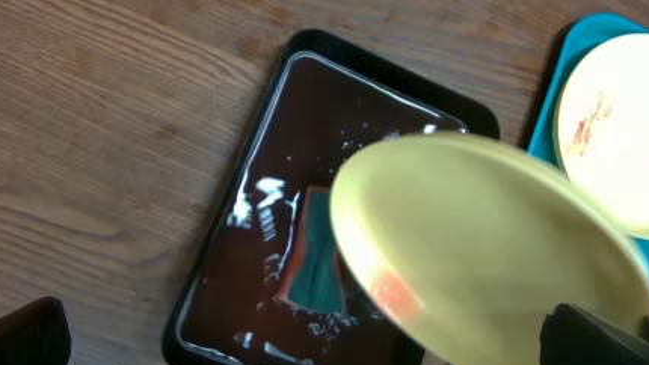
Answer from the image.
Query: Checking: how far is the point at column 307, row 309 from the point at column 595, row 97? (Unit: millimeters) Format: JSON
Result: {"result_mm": 327}
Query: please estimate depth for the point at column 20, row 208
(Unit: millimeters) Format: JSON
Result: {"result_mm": 359}
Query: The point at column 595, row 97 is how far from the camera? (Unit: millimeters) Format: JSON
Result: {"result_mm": 458}
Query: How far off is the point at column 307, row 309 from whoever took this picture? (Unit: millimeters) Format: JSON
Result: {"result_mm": 399}
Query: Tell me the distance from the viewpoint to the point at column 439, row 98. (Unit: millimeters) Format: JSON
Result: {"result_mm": 410}
